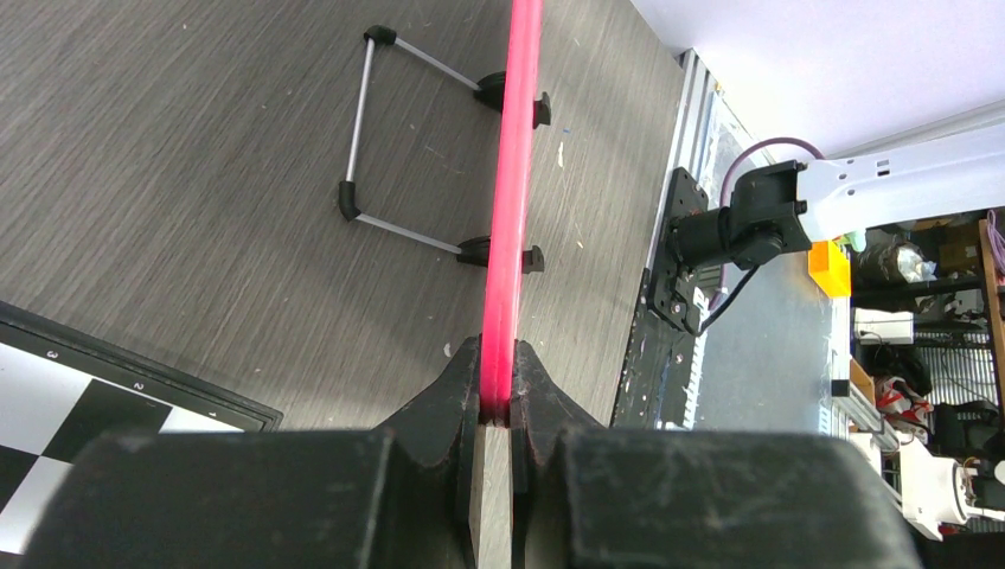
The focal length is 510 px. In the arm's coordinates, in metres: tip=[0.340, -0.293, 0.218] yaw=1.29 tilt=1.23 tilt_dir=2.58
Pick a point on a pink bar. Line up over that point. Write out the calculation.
Pink bar: pixel (504, 277)
Going straight down, the gripper lands at: (289, 387)
Error right in the picture ≈ -0.031 m (measured in the arm's xy plane; from this camera angle, the point appears right of the landing spot)
Error up in the picture ≈ 0.007 m
Picture right, in the arm's axes = (cos(yaw), sin(yaw)) = (cos(1.29), sin(1.29)) = (0.277, 0.961)
Picture up, in the arm's axes = (-sin(yaw), cos(yaw)) = (-0.961, 0.277)
Move = error right × picture right + error up × picture up = -0.031 × (0.277, 0.961) + 0.007 × (-0.961, 0.277) = (-0.015, -0.028) m
Goal = tip + move = (0.340, -0.293) + (-0.015, -0.028) = (0.325, -0.321) m
Length of the move = √((-0.015)² + (-0.028)²) = 0.032 m
Lined up before moving (within 0.02 m)? 0.032 ≥ 0.02, so no
